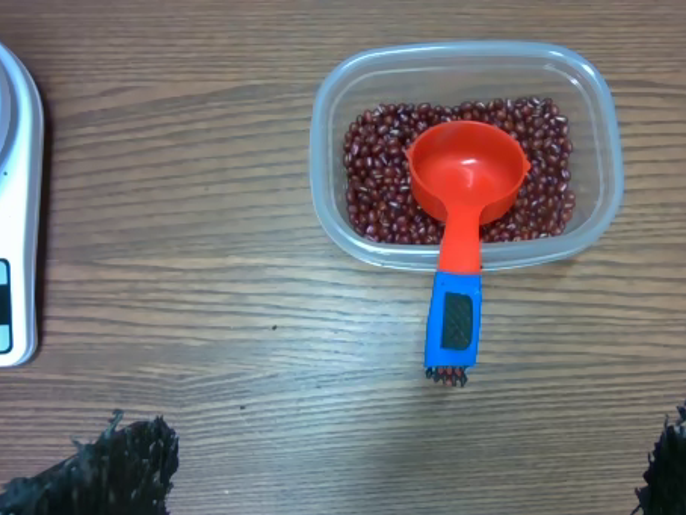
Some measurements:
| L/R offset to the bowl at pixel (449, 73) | Right 0.016 m. |
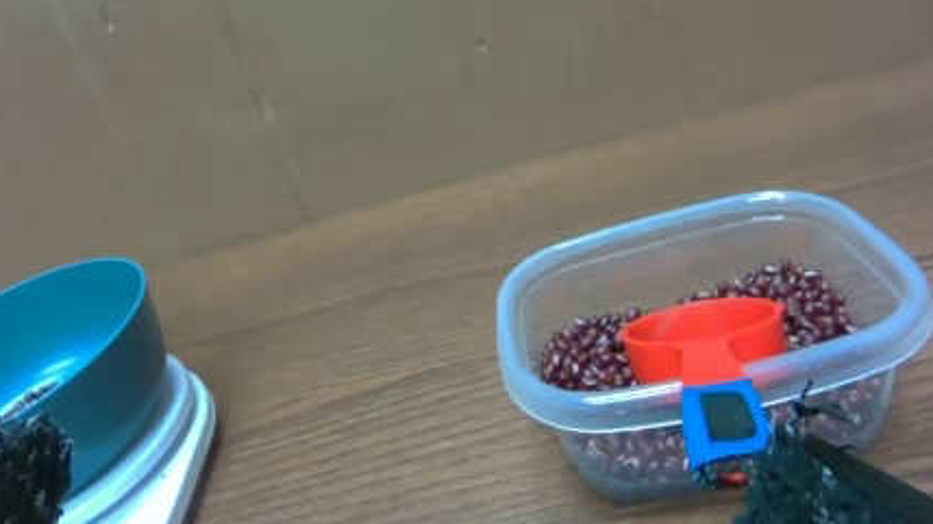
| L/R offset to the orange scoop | Right 0.104 m. |
